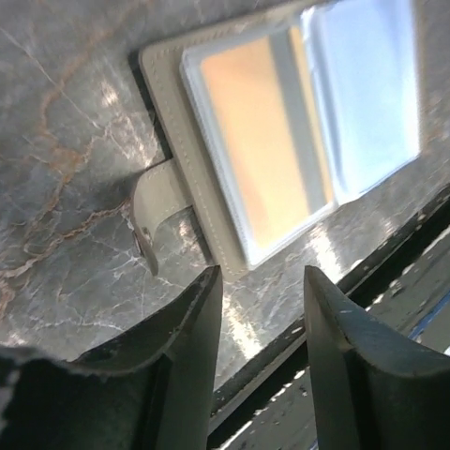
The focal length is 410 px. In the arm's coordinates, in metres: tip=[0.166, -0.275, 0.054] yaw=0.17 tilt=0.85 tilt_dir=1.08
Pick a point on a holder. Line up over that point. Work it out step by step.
Holder: pixel (184, 159)
Where the gripper would land: (209, 249)
Offset right in the picture ≈ -0.011 m
Offset up in the picture ≈ 0.040 m
Picture right, in the arm's axes = (cos(yaw), sin(yaw)) = (cos(0.17), sin(0.17)) = (0.986, 0.169)
Picture up, in the arm's axes = (-sin(yaw), cos(yaw)) = (-0.169, 0.986)
Move = offset right × picture right + offset up × picture up = -0.011 × (0.986, 0.169) + 0.040 × (-0.169, 0.986) = (-0.018, 0.038) m
New position = tip + move = (0.166, -0.275) + (-0.018, 0.038) = (0.148, -0.237) m
Distance to move = √((-0.018)² + 0.038²) = 0.042 m
Lined up before the move (within 0.02 m)? 0.042 ≥ 0.02, so no
